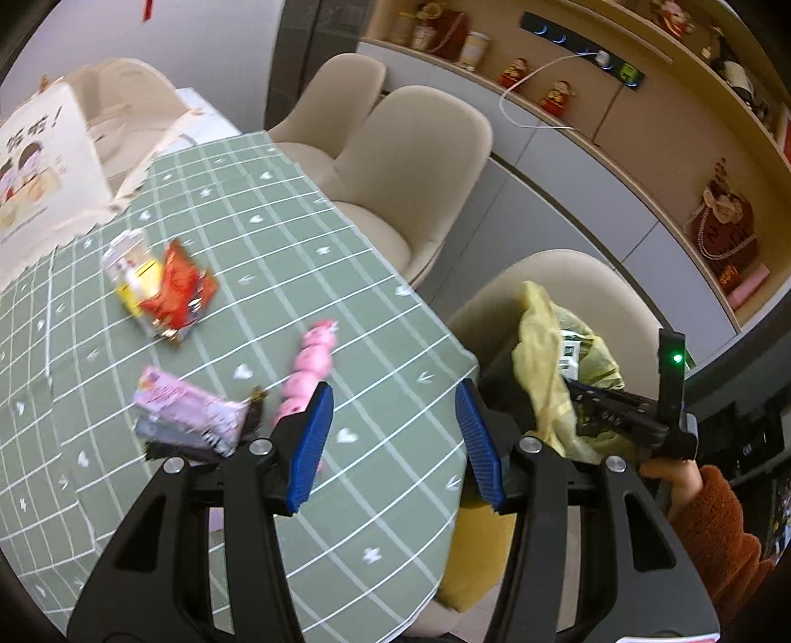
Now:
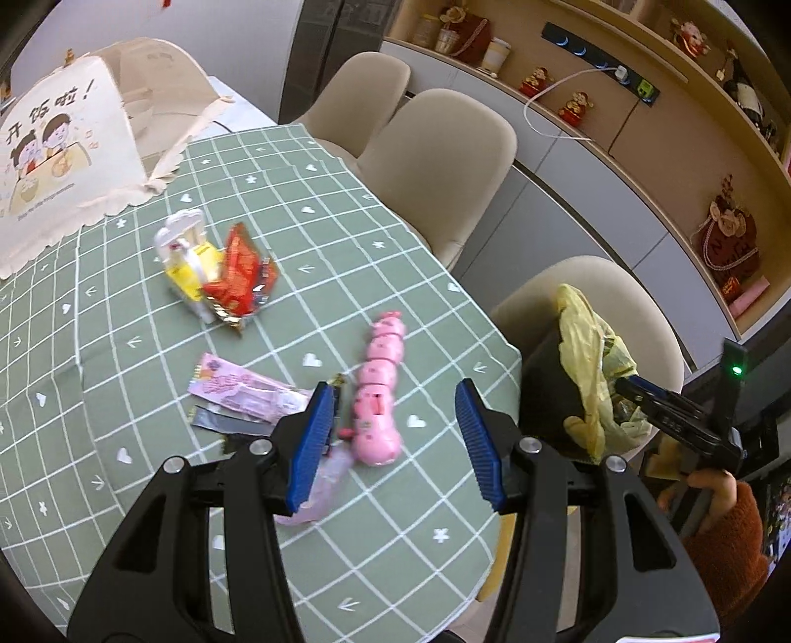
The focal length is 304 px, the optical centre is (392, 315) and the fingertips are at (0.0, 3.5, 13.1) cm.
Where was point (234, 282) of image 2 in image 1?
[168, 297]
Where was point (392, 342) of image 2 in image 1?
[318, 353]
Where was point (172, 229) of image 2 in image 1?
[117, 250]
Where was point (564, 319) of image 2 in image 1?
[523, 321]
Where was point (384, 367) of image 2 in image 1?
[306, 379]
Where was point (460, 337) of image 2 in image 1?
[405, 344]
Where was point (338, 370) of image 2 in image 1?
[264, 382]
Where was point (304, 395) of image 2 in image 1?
[233, 406]
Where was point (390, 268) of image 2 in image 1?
[334, 274]
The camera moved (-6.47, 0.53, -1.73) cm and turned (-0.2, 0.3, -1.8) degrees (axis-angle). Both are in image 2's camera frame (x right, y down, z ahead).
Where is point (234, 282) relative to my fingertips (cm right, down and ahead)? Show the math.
Same point in image 1: (168, 297)
Lens distortion: too large to triangulate
Depth by eye: about 22.9 cm
Right of the camera: about -13.2 cm
Down from the camera: about -2.8 cm
From the fingertips = (right, down, depth) - fingertips = (-13.2, -2.8, 22.9) - (0.0, 3.5, 13.1) = (-13.2, -6.3, 9.8) cm
If I closed now, would that point be between the fingertips? no
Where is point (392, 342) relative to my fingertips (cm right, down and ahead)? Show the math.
Same point in image 1: (318, 353)
Lens distortion: small
With the camera's turn undone = (318, 353) rotated by (0.2, -0.3, 1.8) degrees = (315, 350)
Parallax in x = 315 - 392 = -77 px
Pixels from centre = 315 - 392 = -77 px
Depth = (focal length * move right - pixels from centre * move ahead) / parallax = (304 * (-6.47) - (-77) * (-1.73)) / (-77) = (-1966.88 - 133.21) / (-77) = -2100.09 / (-77) = 27.3 cm
Right of the camera = (x - centre x) * depth / focal length = (392 - 392) * 27.3 / 304 = 0.0 cm
Down from the camera = (y - centre y) * depth / focal length = (342 - 315) * 27.3 / 304 = 2.4 cm
From the fingertips = (right, down, depth) - fingertips = (0.0, 2.4, 27.3) - (0.0, 3.5, 13.1) = (0.0, -1.1, 14.2) cm
If I closed now, would that point be between the fingertips? no
